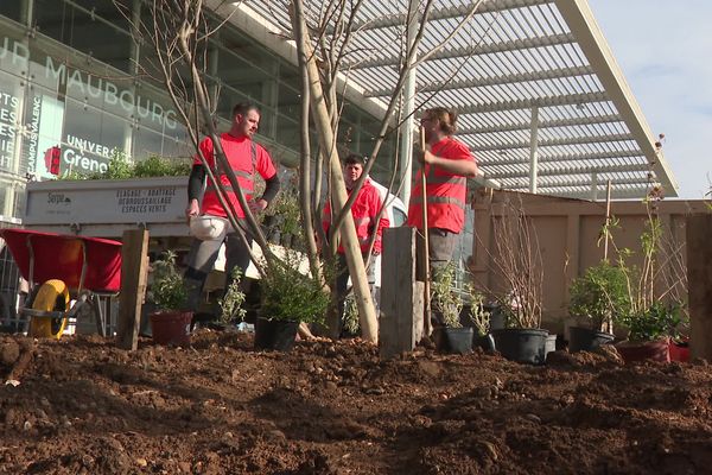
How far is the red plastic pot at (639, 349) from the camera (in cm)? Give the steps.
Endpoints: (617, 352), (669, 349)
True size: about 32.0 cm
Size in the image = sqrt((669 - 617)^2 + (352 - 349)^2) = 52 px
Focal length: about 850 px
Depth = focal length * true size / size in the image = 850 * 32.0 / 52 = 523.1 cm
